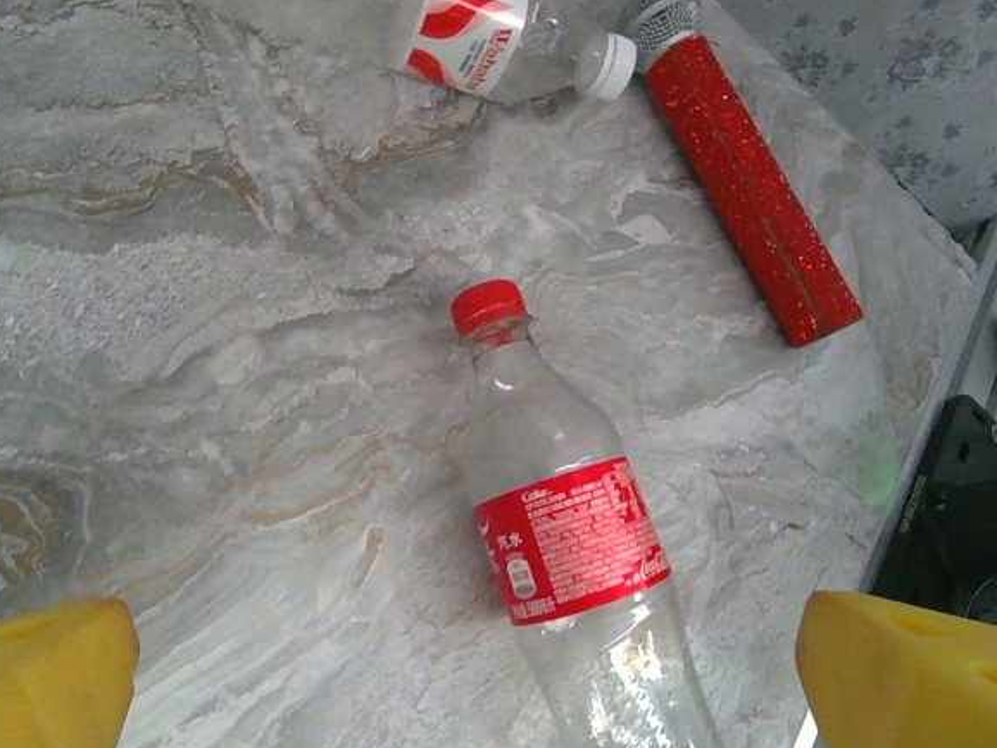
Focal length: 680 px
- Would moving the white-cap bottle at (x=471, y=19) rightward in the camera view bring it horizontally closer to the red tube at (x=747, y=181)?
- Yes
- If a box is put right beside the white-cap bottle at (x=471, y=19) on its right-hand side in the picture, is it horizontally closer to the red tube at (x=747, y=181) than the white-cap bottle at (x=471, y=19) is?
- Yes
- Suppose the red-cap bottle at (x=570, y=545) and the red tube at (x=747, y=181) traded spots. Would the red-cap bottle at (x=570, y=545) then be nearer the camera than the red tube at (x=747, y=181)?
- No
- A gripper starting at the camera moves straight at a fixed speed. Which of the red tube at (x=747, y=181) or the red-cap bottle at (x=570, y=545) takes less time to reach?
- The red-cap bottle
